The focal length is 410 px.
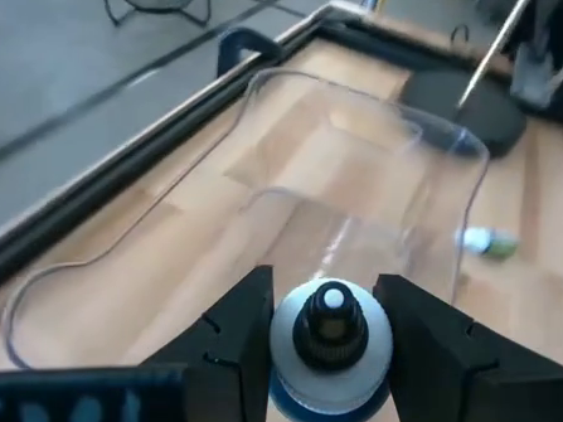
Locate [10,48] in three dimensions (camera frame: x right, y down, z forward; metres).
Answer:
(-1.333, -0.800, 2.030)

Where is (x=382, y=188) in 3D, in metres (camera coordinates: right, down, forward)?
(0.097, -0.022, 0.392)

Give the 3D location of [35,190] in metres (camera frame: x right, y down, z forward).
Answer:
(-0.862, -0.070, 1.444)

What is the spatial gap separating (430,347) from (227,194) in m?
0.29

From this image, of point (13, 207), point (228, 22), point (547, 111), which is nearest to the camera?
point (547, 111)

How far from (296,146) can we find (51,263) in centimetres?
24.4

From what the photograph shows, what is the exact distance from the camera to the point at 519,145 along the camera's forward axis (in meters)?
0.48

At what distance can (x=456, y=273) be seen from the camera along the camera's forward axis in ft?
1.08

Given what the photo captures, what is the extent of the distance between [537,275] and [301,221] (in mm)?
208

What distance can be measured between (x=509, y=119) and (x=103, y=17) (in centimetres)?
253.8

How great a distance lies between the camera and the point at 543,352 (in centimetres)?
28.9

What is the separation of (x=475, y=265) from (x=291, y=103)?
265 millimetres

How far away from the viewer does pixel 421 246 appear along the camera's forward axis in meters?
0.35

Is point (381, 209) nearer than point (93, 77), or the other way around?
point (381, 209)

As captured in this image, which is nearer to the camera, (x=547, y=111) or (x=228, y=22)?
(x=547, y=111)

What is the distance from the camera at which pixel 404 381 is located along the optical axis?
0.280 ft

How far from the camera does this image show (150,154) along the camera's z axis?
362mm

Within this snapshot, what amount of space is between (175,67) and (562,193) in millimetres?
2045

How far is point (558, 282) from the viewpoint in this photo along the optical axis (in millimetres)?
338

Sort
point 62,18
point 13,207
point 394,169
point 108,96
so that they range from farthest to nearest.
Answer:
point 62,18
point 108,96
point 13,207
point 394,169

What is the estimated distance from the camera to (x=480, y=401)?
0.06 meters

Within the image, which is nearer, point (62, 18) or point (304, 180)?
point (304, 180)

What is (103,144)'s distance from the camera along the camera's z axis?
1.66 meters
